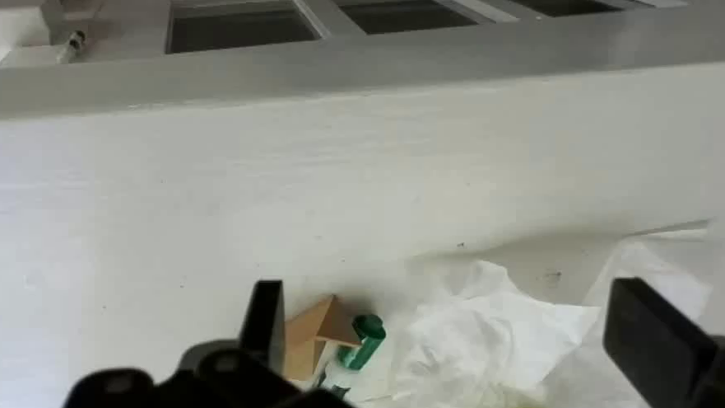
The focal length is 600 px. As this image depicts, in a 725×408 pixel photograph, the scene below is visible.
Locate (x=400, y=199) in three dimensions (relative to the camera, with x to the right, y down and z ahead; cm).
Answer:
(1.7, -0.2, 27.9)

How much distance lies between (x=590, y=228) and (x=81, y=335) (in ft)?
0.837

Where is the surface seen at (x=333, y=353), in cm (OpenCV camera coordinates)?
(-1.5, 7.7, 30.9)

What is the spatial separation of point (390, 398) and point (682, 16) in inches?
10.79

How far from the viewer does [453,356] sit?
0.323m

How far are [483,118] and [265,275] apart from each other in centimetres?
12.2

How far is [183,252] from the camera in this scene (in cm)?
26.6

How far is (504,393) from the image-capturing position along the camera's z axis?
34.5 centimetres

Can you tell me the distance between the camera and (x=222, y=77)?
25.9 cm

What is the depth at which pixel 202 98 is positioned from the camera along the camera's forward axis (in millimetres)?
239

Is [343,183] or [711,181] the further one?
[711,181]

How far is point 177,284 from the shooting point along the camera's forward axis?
0.896ft

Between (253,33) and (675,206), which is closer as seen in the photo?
(675,206)

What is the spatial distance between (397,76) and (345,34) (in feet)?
0.595

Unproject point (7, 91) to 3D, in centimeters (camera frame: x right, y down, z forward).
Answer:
(-14.4, -4.6, 24.0)

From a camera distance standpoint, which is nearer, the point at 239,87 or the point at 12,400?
the point at 239,87

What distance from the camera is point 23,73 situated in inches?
10.12

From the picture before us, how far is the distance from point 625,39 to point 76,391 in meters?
0.303

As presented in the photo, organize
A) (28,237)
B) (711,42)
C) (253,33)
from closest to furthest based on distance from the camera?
(28,237), (711,42), (253,33)

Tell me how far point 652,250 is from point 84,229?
282 millimetres

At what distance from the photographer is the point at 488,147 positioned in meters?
0.276

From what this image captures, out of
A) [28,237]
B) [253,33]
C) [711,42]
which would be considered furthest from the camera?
[253,33]

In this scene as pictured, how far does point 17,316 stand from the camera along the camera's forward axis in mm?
262
